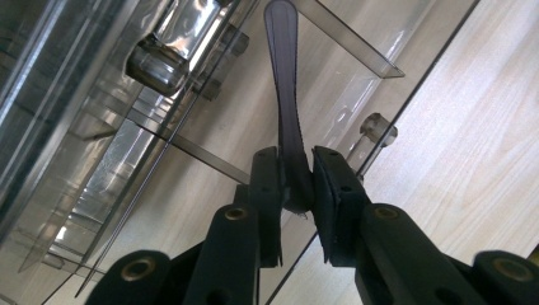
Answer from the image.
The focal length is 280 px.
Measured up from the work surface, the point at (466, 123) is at 0.0 cm.
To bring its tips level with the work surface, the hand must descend 4.9 cm.
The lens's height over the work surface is 15.6 cm.
